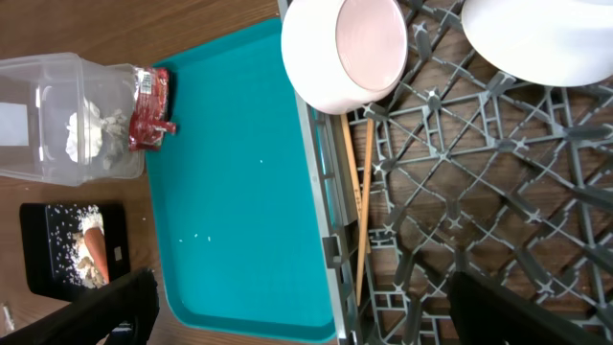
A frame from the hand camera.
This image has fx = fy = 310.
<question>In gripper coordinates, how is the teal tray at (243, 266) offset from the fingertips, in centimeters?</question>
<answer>8.7 cm left, 23.8 cm down, 27.5 cm forward</answer>
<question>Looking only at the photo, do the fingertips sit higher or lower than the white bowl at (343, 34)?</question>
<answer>lower</answer>
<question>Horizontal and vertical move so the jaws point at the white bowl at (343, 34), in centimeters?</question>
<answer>2.9 cm right, 6.7 cm up</answer>
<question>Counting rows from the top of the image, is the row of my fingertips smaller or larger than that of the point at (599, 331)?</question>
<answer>smaller</answer>
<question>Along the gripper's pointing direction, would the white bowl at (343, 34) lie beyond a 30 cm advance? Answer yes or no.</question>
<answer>no</answer>
